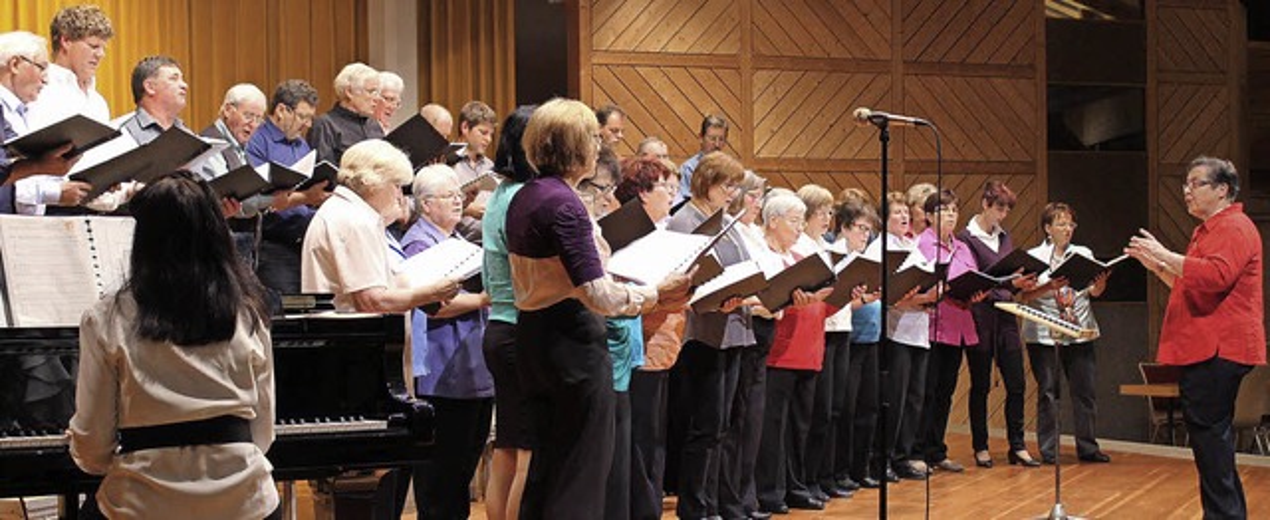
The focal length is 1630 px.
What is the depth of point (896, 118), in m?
5.031
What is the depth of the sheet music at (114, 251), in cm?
370.1
